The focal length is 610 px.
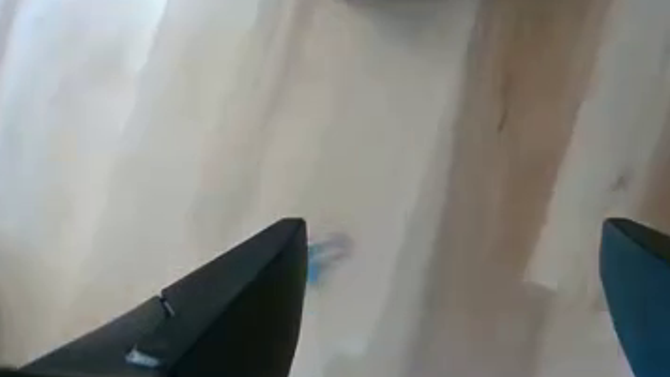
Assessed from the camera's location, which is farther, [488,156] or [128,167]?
[128,167]

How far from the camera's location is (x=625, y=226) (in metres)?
0.097

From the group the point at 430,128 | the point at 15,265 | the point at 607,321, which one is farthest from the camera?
the point at 15,265

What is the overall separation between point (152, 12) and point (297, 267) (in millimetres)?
220

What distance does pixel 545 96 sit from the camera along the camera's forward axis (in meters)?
0.201

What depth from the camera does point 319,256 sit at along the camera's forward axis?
0.241 meters

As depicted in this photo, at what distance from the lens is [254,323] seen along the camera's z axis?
0.080m

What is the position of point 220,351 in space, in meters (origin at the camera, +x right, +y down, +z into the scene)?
(-0.012, 0.018, 0.071)

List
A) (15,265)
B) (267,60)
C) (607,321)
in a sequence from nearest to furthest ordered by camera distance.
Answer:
(607,321)
(267,60)
(15,265)

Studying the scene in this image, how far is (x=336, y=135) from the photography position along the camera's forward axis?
23.9 cm

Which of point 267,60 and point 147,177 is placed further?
point 147,177

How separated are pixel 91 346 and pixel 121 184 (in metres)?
0.234

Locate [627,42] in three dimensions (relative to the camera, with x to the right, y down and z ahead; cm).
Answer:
(9.7, -4.8, 18.8)

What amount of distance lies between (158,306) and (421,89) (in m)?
0.165

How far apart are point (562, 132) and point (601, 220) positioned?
0.105 ft

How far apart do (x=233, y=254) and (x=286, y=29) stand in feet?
0.578

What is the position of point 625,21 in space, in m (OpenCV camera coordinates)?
(0.097, -0.056, 0.189)

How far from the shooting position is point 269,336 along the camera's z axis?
0.086 metres

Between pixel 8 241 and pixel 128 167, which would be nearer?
pixel 128 167

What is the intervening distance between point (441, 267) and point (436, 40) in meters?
0.083

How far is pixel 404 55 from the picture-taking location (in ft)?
0.741

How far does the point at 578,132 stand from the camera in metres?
0.196

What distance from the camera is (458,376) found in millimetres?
214
